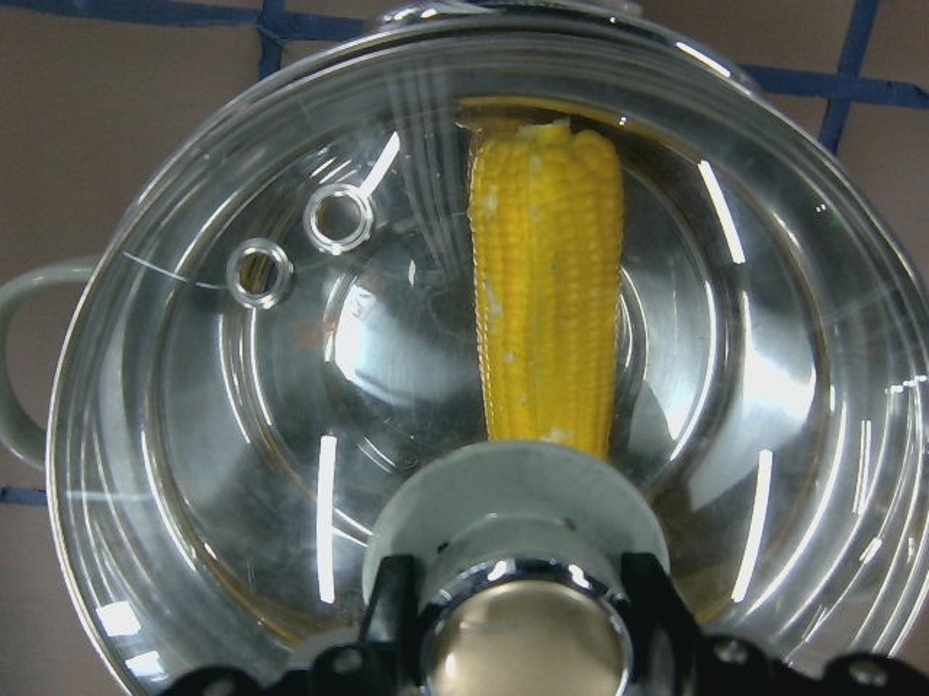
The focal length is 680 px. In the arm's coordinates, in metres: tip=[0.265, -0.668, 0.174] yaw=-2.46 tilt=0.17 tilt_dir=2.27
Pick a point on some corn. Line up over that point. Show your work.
Corn: at (546, 184)
Where the gripper would land: (517, 590)
Error right in the image ≈ 0.015 m
Error up in the image ≈ 0.091 m
Image right, in the arm's axes = (cos(yaw), sin(yaw)) = (cos(-2.46), sin(-2.46)) = (-0.777, -0.630)
Image up, in the arm's axes = (-sin(yaw), cos(yaw)) = (0.630, -0.777)
Move = error right * image right + error up * image up = 0.015 * (-0.777, -0.630) + 0.091 * (0.630, -0.777) = (0.046, -0.080) m
New position = tip + move = (0.265, -0.668) + (0.046, -0.080) = (0.311, -0.748) m
Distance to move = sqrt(0.046^2 + (-0.080)^2) = 0.092 m
Already lined up (within 0.02 m)? 0.092 >= 0.02, so no
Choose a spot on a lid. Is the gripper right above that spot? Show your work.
Lid: at (269, 361)
Where the gripper would land: (517, 590)
Error right in the image ≈ -0.088 m
Error up in the image ≈ 0.023 m
Image right, in the arm's axes = (cos(yaw), sin(yaw)) = (cos(-2.46), sin(-2.46)) = (-0.777, -0.630)
Image up, in the arm's axes = (-sin(yaw), cos(yaw)) = (0.630, -0.777)
Move = error right * image right + error up * image up = -0.088 * (-0.777, -0.630) + 0.023 * (0.630, -0.777) = (0.083, 0.038) m
New position = tip + move = (0.265, -0.668) + (0.083, 0.038) = (0.348, -0.630) m
Distance to move = sqrt(0.083^2 + 0.038^2) = 0.091 m
Lined up (within 0.02 m)? 0.091 >= 0.02, so no
